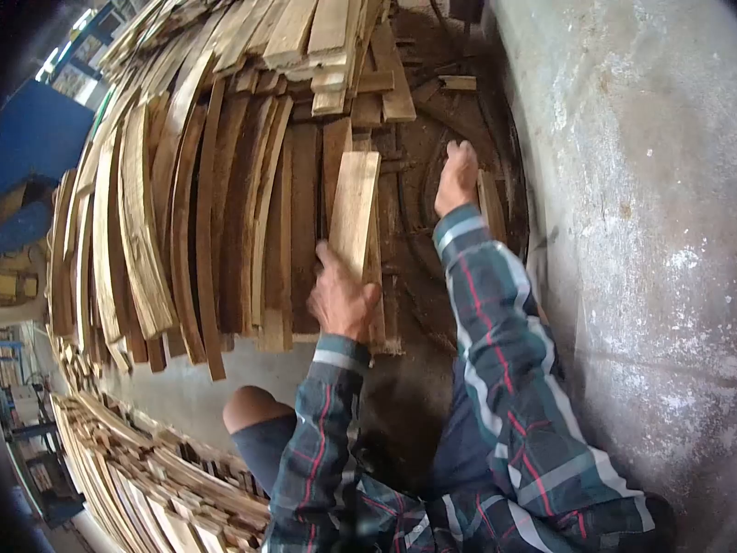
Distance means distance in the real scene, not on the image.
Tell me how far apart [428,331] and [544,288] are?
26.2 cm

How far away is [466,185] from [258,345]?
0.375 metres

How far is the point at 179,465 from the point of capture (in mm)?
497

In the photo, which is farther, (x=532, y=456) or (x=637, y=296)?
(x=637, y=296)

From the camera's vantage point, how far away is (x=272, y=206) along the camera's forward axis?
408 mm

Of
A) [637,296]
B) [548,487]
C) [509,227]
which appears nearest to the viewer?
[548,487]

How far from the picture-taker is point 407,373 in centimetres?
59.7

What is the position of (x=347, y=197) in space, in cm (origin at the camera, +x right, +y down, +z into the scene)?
(-3.2, -11.4, 39.9)

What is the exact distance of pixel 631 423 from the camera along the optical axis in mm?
169

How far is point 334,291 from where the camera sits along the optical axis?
0.357m

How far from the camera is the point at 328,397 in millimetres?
296

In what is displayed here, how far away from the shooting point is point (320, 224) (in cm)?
45.9

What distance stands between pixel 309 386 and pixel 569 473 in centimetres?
28.1

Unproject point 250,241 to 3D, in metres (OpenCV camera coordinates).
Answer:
(-0.159, -0.048, 0.356)

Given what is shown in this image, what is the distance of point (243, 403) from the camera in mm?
418

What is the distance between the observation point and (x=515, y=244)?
55.3cm

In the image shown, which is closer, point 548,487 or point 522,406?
point 548,487

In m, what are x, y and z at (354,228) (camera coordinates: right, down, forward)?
(-0.020, -0.067, 0.394)

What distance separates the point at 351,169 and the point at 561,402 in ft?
1.293

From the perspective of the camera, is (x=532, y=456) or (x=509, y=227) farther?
(x=509, y=227)

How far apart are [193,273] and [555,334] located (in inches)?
21.50

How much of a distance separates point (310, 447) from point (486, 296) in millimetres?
262

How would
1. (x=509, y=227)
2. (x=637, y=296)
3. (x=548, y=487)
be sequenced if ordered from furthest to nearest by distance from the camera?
(x=509, y=227)
(x=637, y=296)
(x=548, y=487)
